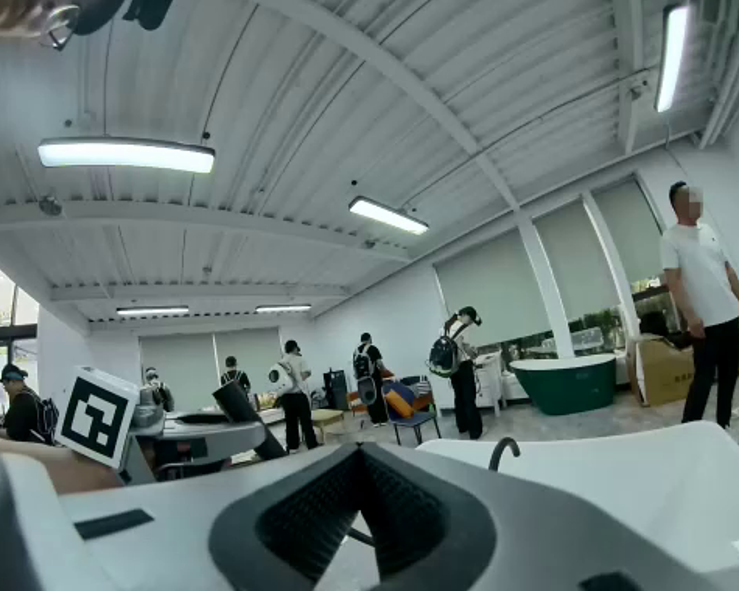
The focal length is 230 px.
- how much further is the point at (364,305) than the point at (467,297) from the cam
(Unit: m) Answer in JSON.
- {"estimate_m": 1.35}
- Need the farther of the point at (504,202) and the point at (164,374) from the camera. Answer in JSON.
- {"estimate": "point at (164,374)"}
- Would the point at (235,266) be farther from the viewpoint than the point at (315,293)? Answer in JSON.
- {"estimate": false}
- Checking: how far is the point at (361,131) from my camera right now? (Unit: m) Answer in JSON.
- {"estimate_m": 1.66}
